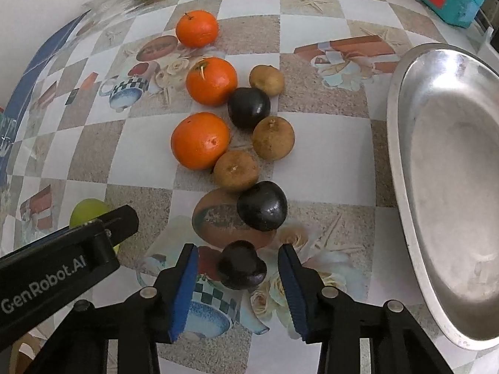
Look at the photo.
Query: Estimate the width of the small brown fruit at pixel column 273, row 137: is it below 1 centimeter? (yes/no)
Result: No.
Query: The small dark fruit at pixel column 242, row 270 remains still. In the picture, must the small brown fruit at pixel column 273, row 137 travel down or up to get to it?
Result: Down.
